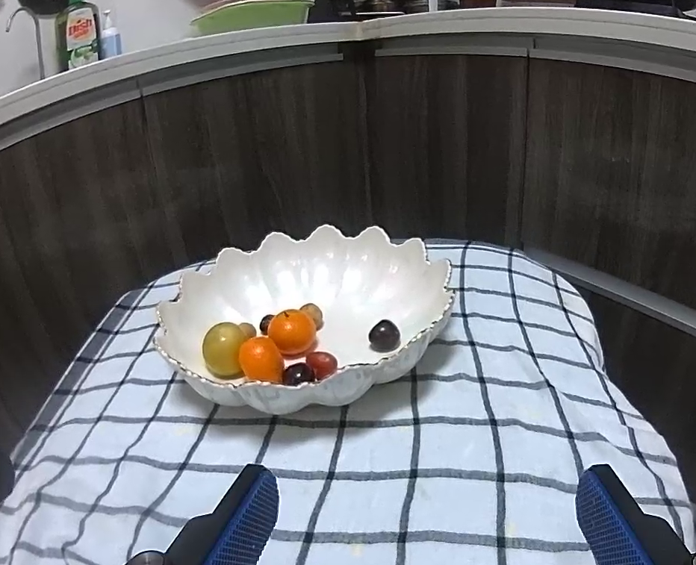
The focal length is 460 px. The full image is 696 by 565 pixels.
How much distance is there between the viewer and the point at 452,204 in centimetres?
81.4

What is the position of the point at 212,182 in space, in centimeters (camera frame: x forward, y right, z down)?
(77.1, -23.9, -17.7)

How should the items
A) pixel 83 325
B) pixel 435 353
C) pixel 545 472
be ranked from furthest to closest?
pixel 83 325 > pixel 435 353 > pixel 545 472

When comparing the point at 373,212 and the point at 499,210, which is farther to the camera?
the point at 373,212

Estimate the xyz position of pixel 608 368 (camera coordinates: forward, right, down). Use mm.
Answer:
(646, 415, 131)

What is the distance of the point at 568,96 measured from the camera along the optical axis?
554 millimetres

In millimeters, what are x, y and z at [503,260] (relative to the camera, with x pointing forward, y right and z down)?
(557, 194, -31)

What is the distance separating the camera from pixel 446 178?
31.58 inches

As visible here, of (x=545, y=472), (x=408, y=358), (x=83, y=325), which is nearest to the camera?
(x=545, y=472)

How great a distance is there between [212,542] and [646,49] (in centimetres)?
63.2

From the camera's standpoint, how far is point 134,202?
27.33 inches

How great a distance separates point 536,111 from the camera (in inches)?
23.84

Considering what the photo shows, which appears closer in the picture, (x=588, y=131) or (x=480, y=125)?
(x=588, y=131)

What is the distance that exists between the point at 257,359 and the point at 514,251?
1.231 ft

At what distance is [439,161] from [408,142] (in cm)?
8.1

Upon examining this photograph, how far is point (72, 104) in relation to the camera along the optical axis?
0.573 m

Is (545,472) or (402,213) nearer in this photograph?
(545,472)

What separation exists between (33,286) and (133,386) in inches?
14.33

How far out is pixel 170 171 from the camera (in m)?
0.717

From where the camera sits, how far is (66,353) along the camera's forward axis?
0.682 metres

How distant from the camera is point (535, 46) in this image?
0.565m

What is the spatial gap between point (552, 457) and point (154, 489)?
0.301 metres

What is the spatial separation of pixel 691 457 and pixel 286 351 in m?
0.648
